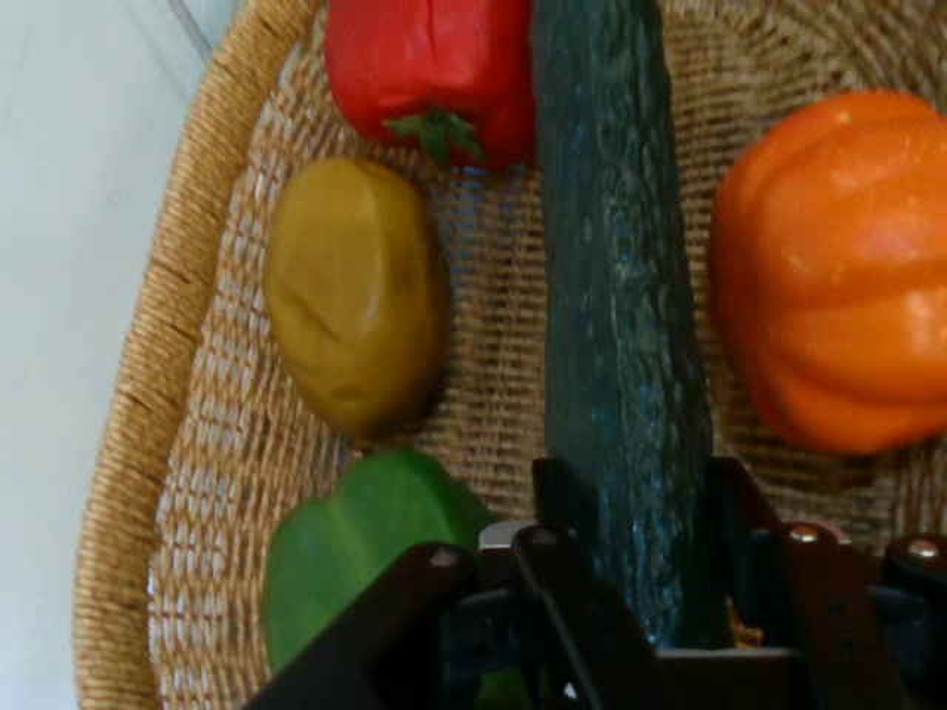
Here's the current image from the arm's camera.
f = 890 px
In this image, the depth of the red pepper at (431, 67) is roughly 0.268 m.
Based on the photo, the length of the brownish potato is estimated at 0.089 m.
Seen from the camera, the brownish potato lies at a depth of 0.266 m.
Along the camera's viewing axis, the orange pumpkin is 0.183 m out.
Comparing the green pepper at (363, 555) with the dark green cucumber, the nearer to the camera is the dark green cucumber.
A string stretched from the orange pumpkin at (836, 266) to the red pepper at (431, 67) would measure 0.139 m.
